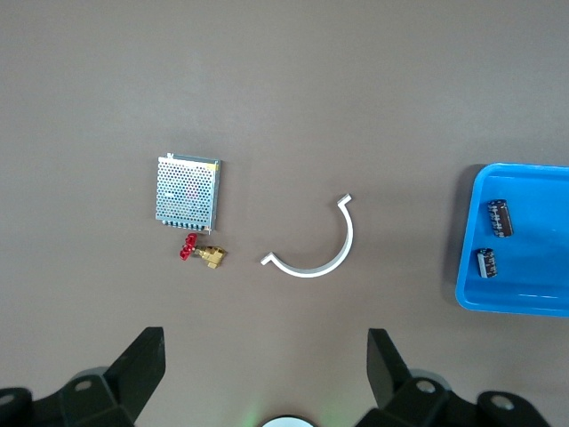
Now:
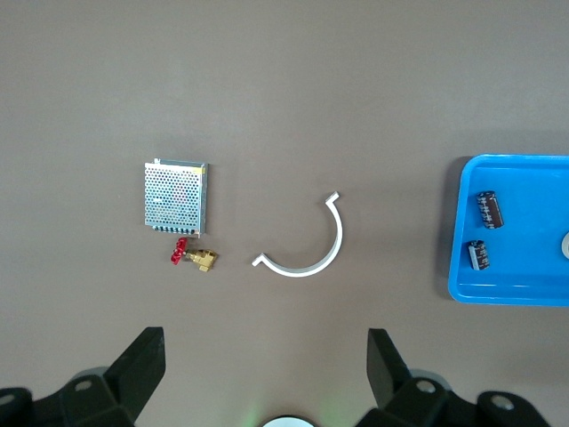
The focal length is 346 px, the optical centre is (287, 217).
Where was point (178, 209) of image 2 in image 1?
[189, 205]
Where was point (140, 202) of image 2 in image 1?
[151, 196]
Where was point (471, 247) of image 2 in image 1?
[480, 255]
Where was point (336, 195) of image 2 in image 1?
[348, 197]
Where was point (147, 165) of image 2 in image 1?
[160, 159]
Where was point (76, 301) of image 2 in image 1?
[82, 292]
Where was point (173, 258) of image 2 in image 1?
[182, 254]
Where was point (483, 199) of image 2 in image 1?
[494, 207]
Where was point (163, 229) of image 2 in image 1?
[173, 224]
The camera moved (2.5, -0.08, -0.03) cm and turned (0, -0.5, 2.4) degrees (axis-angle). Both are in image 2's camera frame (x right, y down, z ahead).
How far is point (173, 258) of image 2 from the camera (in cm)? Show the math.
Same point in image 1: (182, 254)
Lens distortion: small
With the camera's turn undone = (182, 254) rotated by (0, 0.5, -2.4) degrees = (187, 258)
Disparity in x = 187 - 173 = 14 px
Pixels from centre = 187 - 287 = -100 px
Depth = (focal length * move right - pixels from centre * move ahead) / disparity = (346 * 2.5 - (-100) * (-0.03)) / 14 = (865 - 3) / 14 = 862 / 14 = 61.6 cm
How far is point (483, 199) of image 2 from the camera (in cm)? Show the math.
Same point in image 1: (494, 207)
Lens distortion: small
With the camera's turn undone = (494, 207) rotated by (0, 0.5, -2.4) degrees = (498, 198)
Disparity in x = 498 - 483 = 15 px
Pixels from centre = 498 - 287 = 211 px
Depth = (focal length * move right - pixels from centre * move ahead) / disparity = (346 * 2.5 - 211 * (-0.03)) / 15 = (865 - (-6.33)) / 15 = 871.33 / 15 = 58.1 cm
